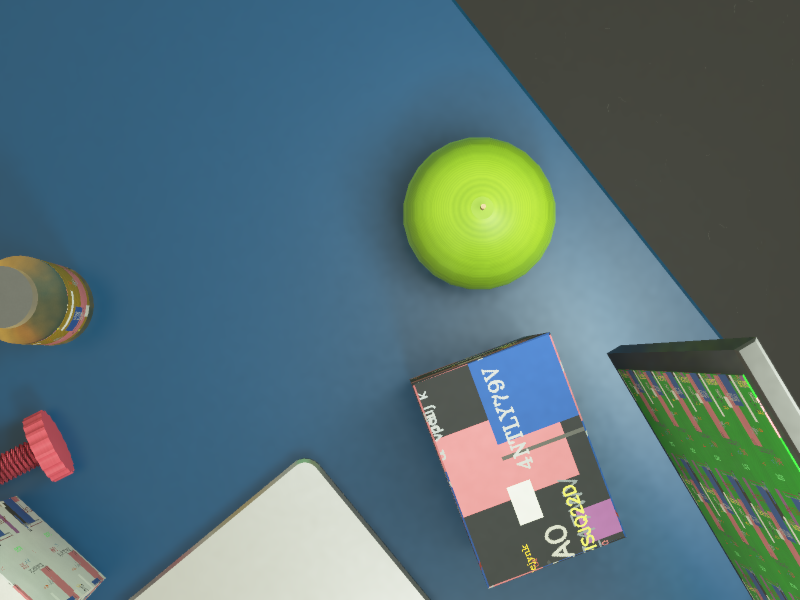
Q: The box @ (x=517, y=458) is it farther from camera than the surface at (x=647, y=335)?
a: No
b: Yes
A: a
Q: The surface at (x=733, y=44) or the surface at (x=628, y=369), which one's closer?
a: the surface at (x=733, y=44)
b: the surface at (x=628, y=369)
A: b
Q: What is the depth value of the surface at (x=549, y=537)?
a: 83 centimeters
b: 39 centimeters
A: a
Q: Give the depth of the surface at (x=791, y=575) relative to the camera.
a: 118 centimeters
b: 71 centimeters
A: b
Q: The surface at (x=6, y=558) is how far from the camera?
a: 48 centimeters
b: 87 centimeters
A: b
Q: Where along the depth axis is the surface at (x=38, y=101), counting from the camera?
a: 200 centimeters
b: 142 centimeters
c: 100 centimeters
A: c
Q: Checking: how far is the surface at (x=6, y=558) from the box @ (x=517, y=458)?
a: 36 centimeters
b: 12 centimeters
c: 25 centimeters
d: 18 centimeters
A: c
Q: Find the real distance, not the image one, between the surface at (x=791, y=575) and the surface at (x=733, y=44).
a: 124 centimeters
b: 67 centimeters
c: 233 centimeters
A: a
